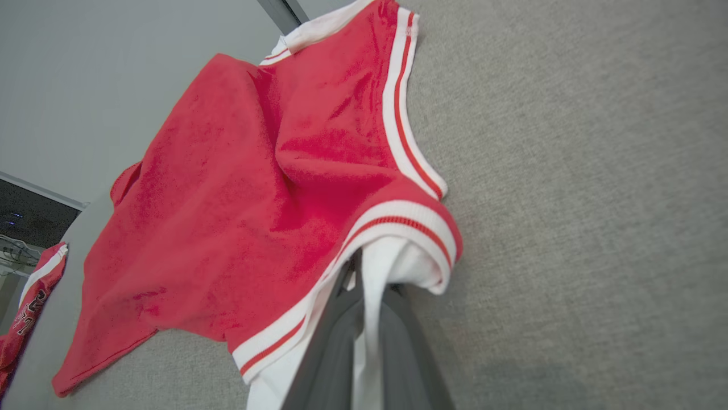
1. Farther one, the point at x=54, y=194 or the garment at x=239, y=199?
The point at x=54, y=194.
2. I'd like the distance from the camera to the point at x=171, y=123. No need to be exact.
24 cm.
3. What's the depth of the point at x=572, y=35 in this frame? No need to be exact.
14 cm.
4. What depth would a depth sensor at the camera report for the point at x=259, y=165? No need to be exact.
18 cm.
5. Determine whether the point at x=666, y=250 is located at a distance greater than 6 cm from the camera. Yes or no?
Yes.
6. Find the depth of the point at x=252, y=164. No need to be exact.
18 cm.
